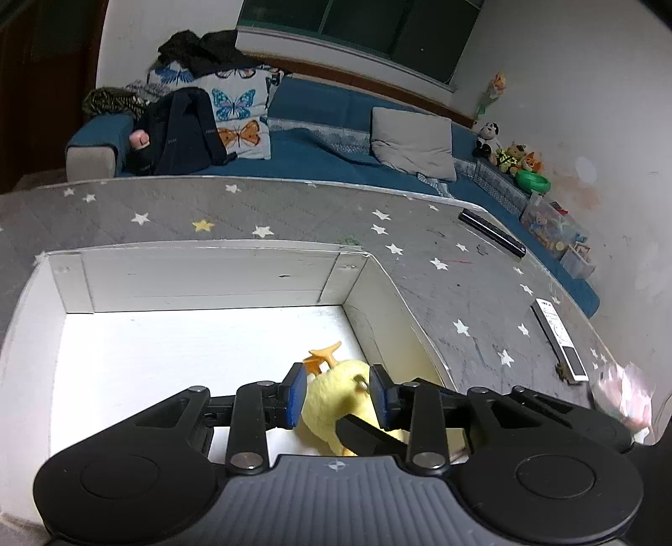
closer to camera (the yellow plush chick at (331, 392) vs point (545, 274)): The yellow plush chick at (331, 392).
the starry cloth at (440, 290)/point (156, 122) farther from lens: Point (156, 122).
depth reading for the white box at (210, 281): 241 millimetres.
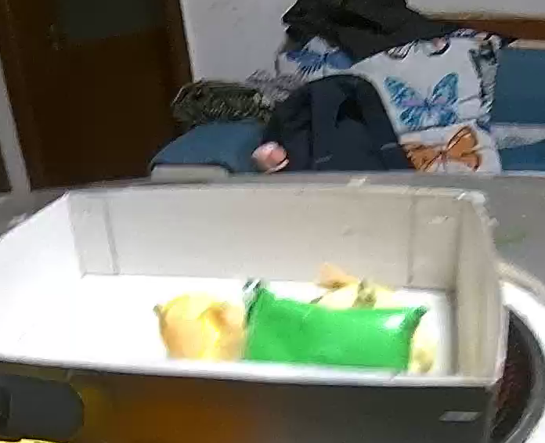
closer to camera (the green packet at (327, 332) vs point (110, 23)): The green packet at (327, 332).
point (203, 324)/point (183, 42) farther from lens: Point (183, 42).
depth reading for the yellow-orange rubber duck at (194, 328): 259 millimetres.
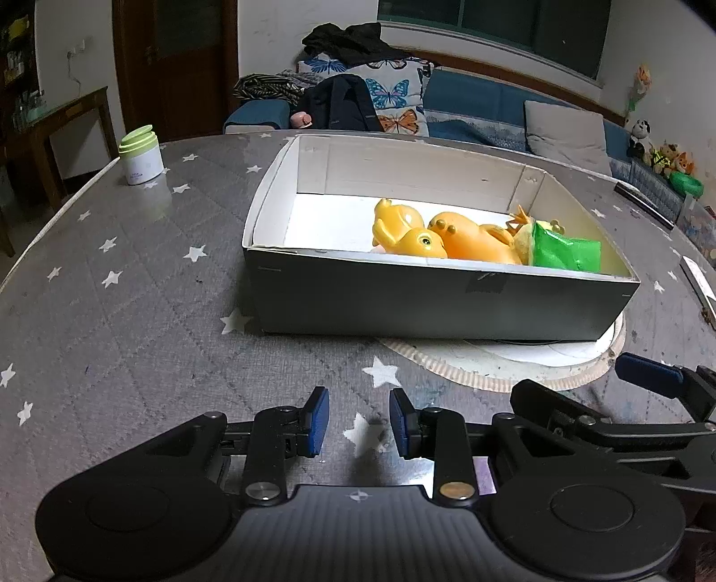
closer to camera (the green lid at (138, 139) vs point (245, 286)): Point (245, 286).
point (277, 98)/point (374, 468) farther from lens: Point (277, 98).
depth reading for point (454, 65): 1654 millimetres.
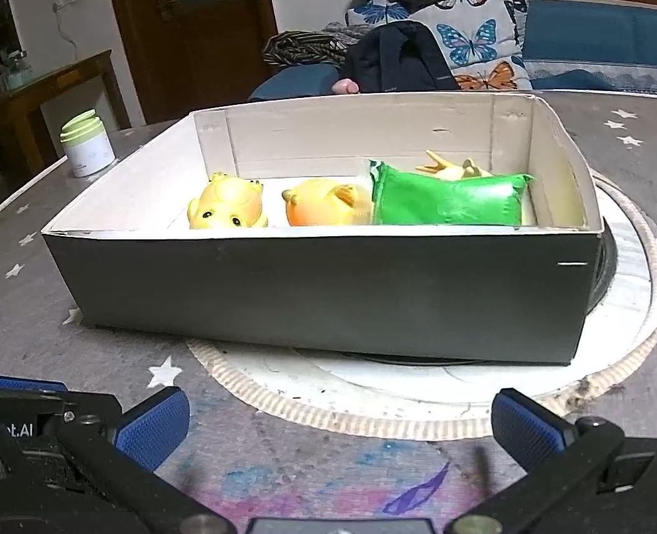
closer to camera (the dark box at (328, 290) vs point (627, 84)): The dark box at (328, 290).
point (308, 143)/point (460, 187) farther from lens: Point (308, 143).
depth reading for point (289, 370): 224 millimetres.
